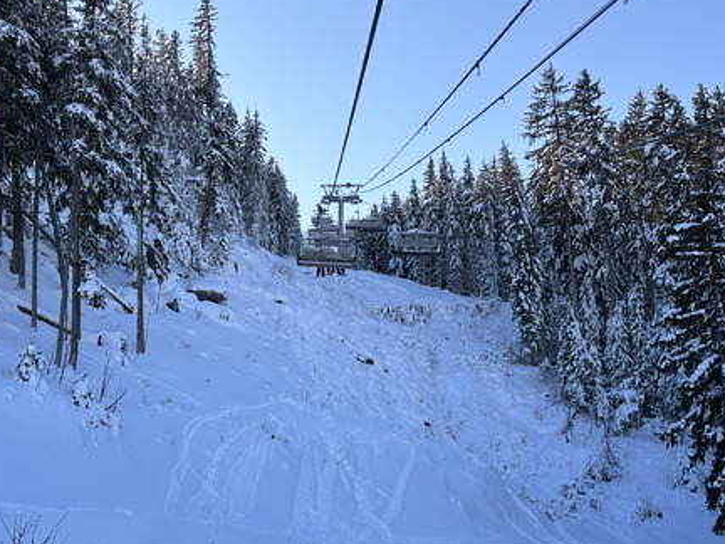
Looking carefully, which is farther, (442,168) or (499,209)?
(442,168)

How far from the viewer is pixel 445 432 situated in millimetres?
23208

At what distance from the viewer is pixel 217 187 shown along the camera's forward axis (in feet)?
145

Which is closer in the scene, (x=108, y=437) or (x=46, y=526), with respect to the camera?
(x=46, y=526)

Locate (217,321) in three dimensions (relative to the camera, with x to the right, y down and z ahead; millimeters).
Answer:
(-8192, 2804, 32055)

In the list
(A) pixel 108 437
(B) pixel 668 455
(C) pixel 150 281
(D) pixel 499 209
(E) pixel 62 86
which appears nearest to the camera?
(A) pixel 108 437

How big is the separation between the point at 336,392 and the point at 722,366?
14.3 meters

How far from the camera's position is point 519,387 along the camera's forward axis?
31.4 m

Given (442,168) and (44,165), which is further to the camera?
(442,168)

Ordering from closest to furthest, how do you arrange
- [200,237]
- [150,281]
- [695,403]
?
[695,403]
[150,281]
[200,237]

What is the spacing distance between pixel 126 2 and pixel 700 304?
47.3m

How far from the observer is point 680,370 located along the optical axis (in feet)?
53.2

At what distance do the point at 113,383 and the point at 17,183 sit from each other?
10.8 metres

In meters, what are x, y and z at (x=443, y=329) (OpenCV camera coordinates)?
(5.50, 4.26, 43.12)

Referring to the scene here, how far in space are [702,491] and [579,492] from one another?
4452 millimetres

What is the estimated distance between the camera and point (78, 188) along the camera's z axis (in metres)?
18.2

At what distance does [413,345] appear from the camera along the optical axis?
118 ft

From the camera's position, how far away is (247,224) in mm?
69834

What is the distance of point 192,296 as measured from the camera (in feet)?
110

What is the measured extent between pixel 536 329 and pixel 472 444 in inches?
557

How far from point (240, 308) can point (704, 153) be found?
81.8 ft

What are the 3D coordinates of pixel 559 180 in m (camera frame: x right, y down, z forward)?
(10.06, -4.63, 33.67)

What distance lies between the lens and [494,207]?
2452 inches
